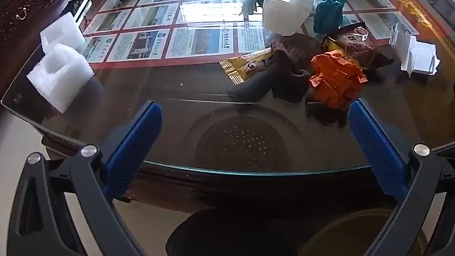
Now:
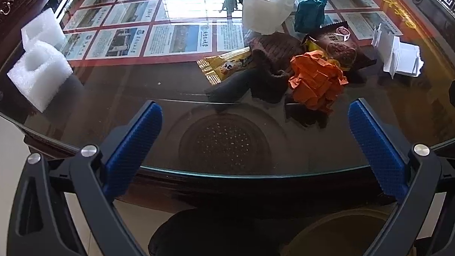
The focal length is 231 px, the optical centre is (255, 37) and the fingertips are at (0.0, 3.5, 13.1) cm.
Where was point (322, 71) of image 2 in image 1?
[342, 69]
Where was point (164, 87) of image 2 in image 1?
[186, 87]
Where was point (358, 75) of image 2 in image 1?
[377, 74]
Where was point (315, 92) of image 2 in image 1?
[336, 90]
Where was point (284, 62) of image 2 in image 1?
[305, 62]
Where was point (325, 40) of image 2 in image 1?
[344, 40]
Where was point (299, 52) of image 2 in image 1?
[319, 52]
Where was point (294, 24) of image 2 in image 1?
[313, 25]
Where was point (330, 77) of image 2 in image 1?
[350, 75]
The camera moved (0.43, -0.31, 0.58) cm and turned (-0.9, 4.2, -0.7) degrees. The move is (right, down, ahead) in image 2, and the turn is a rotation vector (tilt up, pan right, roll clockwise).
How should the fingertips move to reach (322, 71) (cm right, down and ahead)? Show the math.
Match in image 1: (342, 69)
Lens distortion: small
Corrected for the turn = (342, 69) rotated by (0.9, -4.2, 0.7) degrees = (323, 66)
Parallax in y = 66 - 71 = -5 px, too small to triangulate
Depth ≈ 22.0 cm
Right of the camera = (x - centre x) × depth / focal length = (322 - 255) × 22.0 / 231 = 6.4 cm
Down from the camera = (y - centre y) × depth / focal length = (71 - 37) × 22.0 / 231 = 3.2 cm
Offset = (right, down, depth) - fingertips = (6.4, 3.2, 22.0) - (0.0, 3.5, 13.1) = (6.4, -0.3, 8.9) cm
Between the fingers? no
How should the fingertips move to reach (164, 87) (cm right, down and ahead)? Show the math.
Match in image 1: (186, 87)
Lens distortion: small
Corrected for the turn = (186, 87) rotated by (0.9, -4.2, 0.7) degrees = (167, 83)
Parallax in y = 83 - 87 = -4 px, too small to triangulate
Depth ≈ 25.4 cm
Right of the camera ≈ -10.8 cm
Down from the camera ≈ 5.9 cm
Offset = (right, down, depth) - fingertips = (-10.8, 5.9, 25.4) - (0.0, 3.5, 13.1) = (-10.8, 2.4, 12.3) cm
Between the fingers? no
